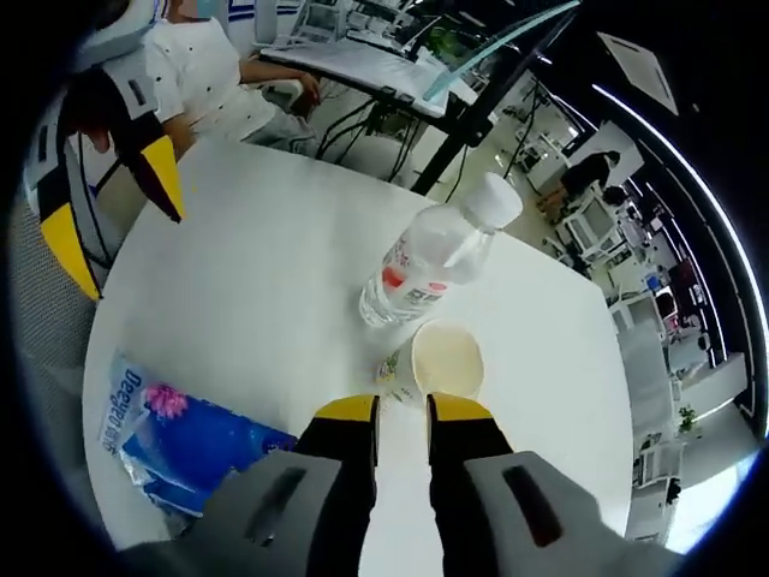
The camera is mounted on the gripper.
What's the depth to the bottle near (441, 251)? Roughly 0.155 m.
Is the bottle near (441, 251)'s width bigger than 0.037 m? Yes.
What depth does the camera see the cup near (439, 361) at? Roughly 0.176 m.
